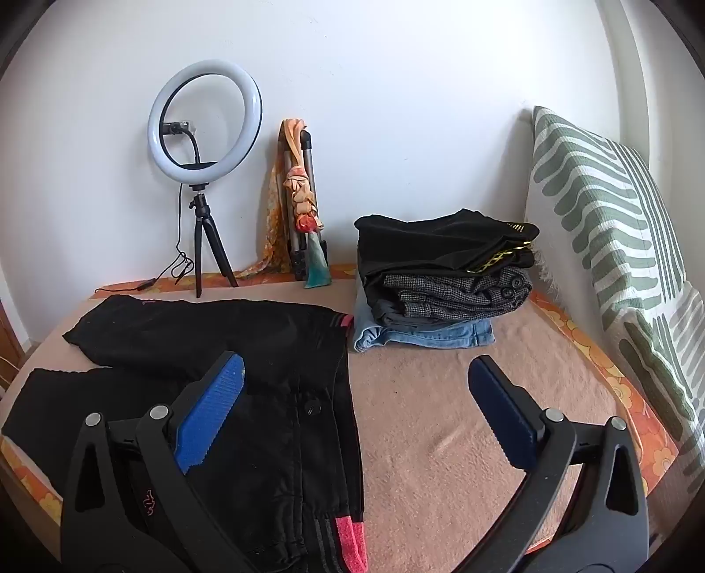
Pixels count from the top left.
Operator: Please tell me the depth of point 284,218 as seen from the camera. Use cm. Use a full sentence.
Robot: Point 284,218 appears at a camera distance of 53.2 cm.
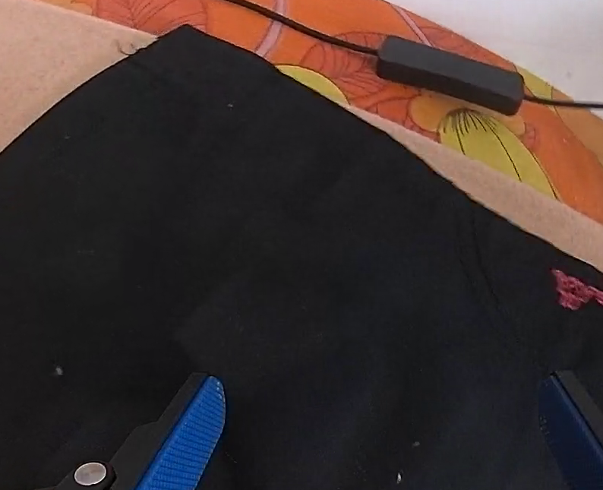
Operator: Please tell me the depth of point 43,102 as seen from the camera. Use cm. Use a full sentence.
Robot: Point 43,102 appears at a camera distance of 16.9 cm.
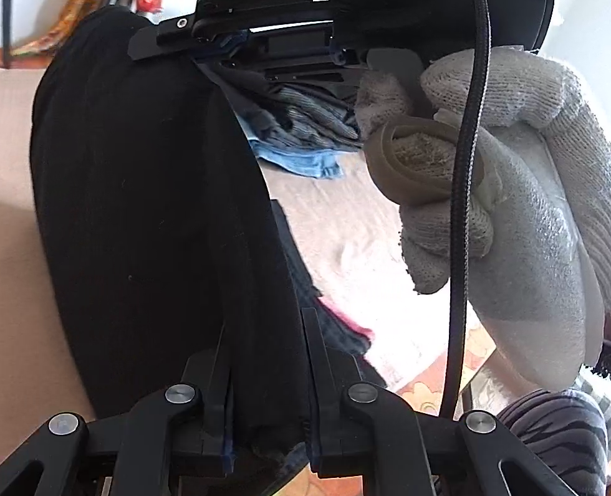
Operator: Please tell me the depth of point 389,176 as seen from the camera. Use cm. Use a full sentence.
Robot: Point 389,176 appears at a camera distance of 10.5 cm.
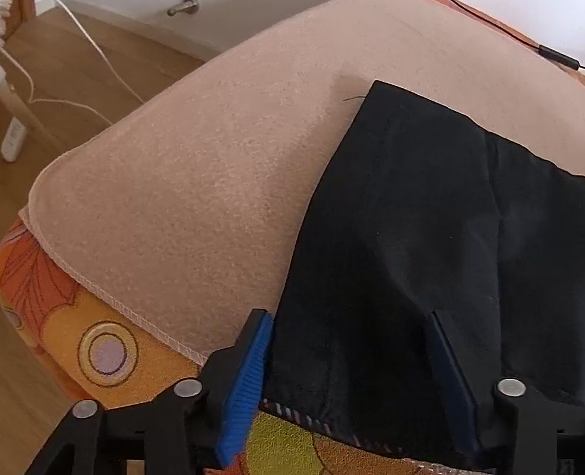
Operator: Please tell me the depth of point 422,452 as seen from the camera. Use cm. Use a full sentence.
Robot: Point 422,452 appears at a camera distance of 9.9 cm.
